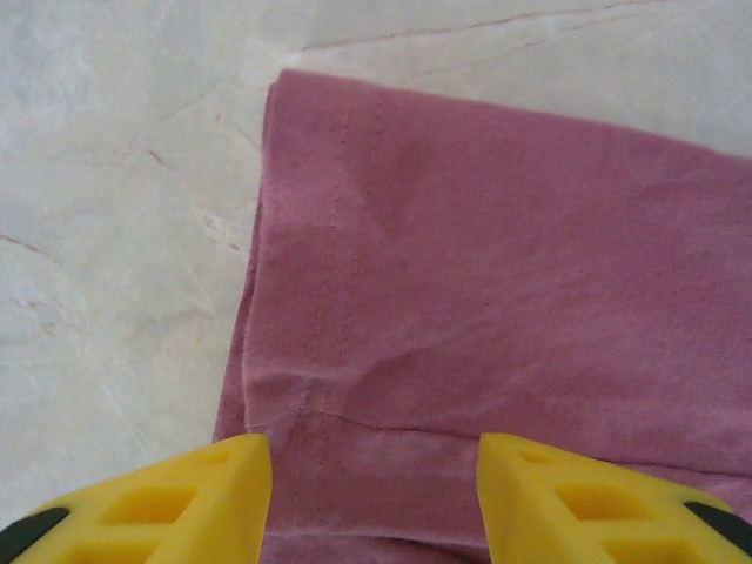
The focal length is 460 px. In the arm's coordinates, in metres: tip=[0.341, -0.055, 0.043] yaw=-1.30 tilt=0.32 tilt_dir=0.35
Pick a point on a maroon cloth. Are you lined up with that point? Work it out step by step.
Maroon cloth: pixel (471, 269)
Going straight down, the gripper lands at: (374, 416)
Gap right in the image ~ 0.022 m
Gap up in the image ~ 0.035 m
Image right, in the arm's axes = (cos(yaw), sin(yaw)) = (cos(-1.30), sin(-1.30)) = (0.267, -0.964)
Image up, in the arm's axes = (-sin(yaw), cos(yaw)) = (0.964, 0.267)
Move = gap right * image right + gap up * image up = 0.022 * (0.267, -0.964) + 0.035 * (0.964, 0.267) = (0.040, -0.012) m
New position = tip + move = (0.341, -0.055) + (0.040, -0.012) = (0.381, -0.067) m
Length of the move = sqrt(0.040**2 + (-0.012)**2) = 0.042 m
Lined up (within 0.02 m)? 0.042 >= 0.02, so no
